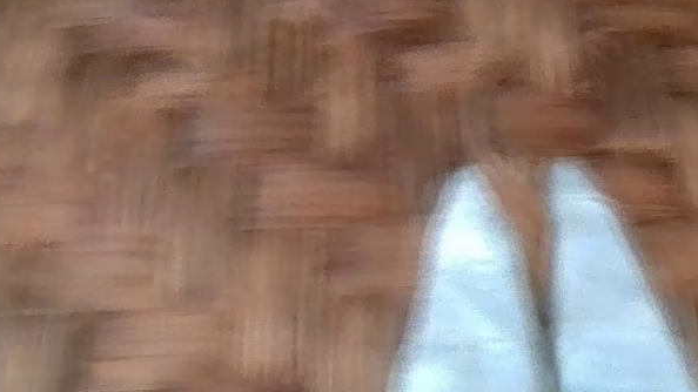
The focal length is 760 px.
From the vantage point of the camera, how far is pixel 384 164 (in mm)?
150

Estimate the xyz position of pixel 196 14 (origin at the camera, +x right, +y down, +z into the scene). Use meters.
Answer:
(-0.033, -0.040, 0.175)

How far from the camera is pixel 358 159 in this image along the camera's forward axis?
0.498 ft

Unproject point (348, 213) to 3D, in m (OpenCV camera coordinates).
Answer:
(0.000, 0.003, 0.147)

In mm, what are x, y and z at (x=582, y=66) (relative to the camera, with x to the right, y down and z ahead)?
(48, -27, 152)

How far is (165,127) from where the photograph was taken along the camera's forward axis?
0.536 ft

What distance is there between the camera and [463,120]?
151 millimetres

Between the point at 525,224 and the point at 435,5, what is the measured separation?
7.1 centimetres

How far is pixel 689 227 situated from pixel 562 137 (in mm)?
30

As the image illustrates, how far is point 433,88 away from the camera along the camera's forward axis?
15.6 cm

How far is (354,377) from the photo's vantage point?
0.133 meters

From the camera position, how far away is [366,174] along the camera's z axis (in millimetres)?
150

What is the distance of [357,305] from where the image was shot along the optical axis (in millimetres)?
139

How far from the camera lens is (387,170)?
0.489 feet
